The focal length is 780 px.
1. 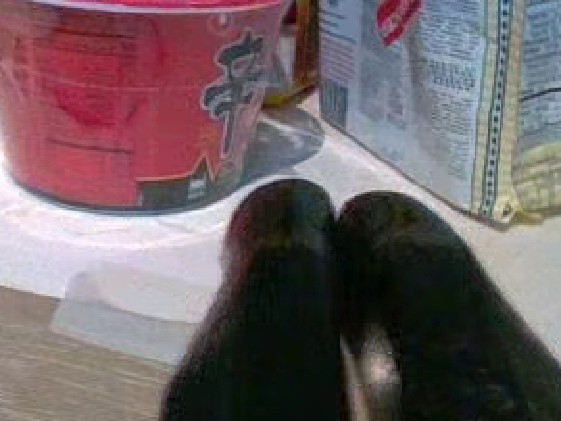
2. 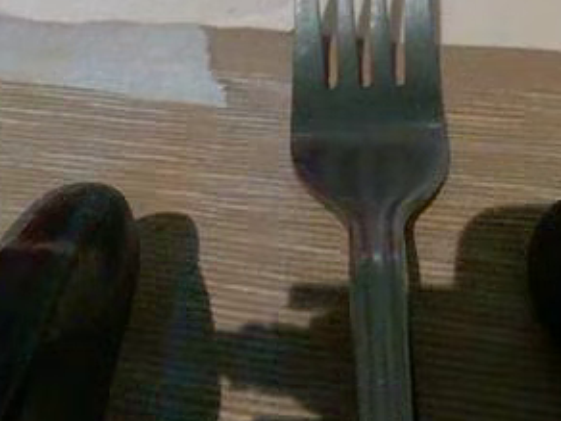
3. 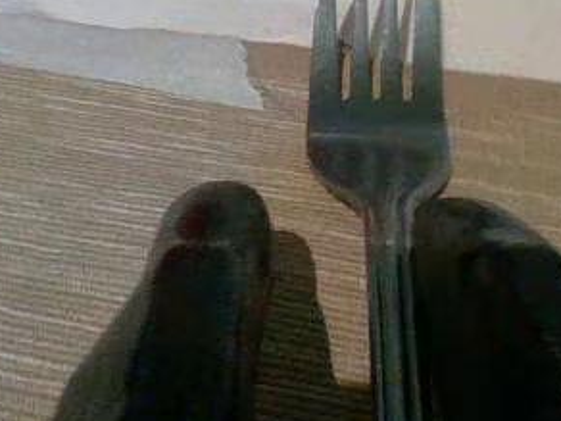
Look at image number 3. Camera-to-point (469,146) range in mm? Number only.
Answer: 138
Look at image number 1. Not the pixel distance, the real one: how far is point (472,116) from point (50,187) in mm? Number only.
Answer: 165
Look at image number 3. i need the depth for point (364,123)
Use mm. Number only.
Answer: 143
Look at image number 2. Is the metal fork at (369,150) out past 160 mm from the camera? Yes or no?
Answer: No.
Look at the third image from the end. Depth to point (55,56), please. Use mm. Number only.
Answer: 266
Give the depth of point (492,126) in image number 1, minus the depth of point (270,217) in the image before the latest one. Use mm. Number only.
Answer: 180
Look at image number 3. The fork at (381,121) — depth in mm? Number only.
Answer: 143
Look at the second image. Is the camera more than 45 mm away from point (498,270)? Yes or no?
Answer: Yes.
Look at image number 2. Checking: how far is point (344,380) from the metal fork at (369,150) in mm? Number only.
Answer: 38
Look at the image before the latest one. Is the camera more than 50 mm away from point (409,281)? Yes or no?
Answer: Yes.
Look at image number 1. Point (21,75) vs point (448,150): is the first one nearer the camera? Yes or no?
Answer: Yes.
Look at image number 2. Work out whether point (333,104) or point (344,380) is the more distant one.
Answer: point (333,104)
